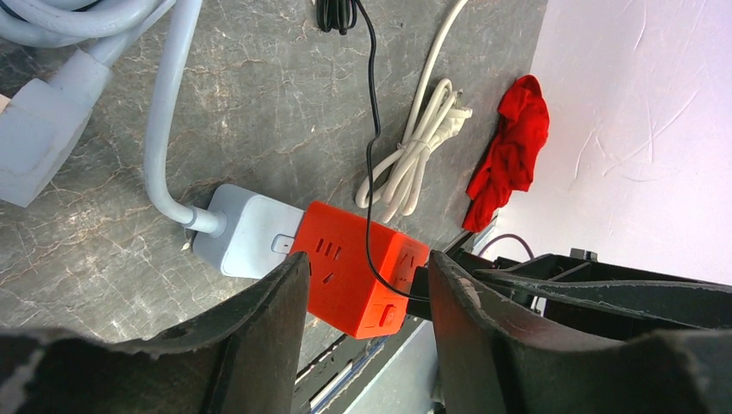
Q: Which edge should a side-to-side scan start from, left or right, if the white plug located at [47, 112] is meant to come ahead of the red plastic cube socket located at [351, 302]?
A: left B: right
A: A: left
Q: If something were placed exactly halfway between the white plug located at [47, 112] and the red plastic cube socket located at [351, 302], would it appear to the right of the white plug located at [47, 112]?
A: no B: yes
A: B: yes
